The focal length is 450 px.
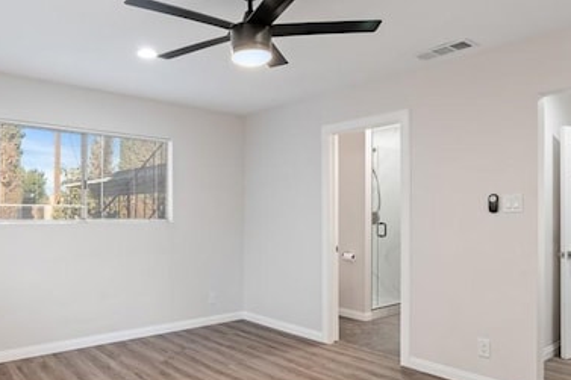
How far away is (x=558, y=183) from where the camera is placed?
4.71 m

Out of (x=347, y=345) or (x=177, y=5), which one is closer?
(x=177, y=5)

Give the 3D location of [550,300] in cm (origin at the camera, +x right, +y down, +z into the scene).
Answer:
(249, 106, 457)

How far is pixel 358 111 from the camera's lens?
449 centimetres

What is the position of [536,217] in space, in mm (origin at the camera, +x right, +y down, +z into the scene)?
(1725, 200, 3368)

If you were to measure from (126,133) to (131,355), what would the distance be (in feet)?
7.40

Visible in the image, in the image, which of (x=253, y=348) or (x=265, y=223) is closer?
(x=253, y=348)

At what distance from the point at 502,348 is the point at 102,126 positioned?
159 inches

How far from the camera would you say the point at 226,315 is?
17.8 feet

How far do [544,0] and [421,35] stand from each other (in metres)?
0.72

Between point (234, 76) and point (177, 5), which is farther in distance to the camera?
point (234, 76)

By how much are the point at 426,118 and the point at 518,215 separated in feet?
3.49

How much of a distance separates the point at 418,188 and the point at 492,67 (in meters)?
1.06

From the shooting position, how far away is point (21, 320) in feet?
12.5

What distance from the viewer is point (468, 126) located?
374 centimetres

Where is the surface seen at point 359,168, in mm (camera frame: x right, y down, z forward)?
(890, -250, 5781)

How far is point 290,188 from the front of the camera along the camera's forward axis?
16.9 feet

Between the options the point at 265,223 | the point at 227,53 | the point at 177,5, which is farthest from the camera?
the point at 265,223

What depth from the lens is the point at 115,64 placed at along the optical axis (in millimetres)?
3685

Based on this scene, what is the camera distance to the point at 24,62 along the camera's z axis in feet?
11.8

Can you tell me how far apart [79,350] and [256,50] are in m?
3.40

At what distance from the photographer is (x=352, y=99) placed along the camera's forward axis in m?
4.54

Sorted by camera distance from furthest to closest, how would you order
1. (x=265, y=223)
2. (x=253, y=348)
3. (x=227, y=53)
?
(x=265, y=223), (x=253, y=348), (x=227, y=53)
